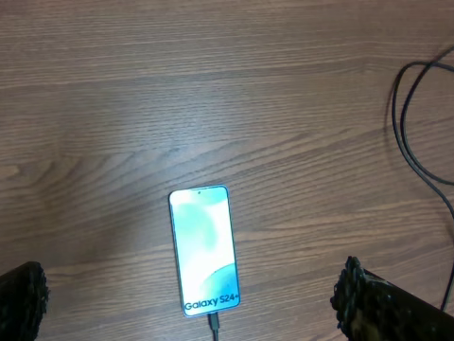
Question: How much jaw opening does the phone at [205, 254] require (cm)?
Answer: 7.4

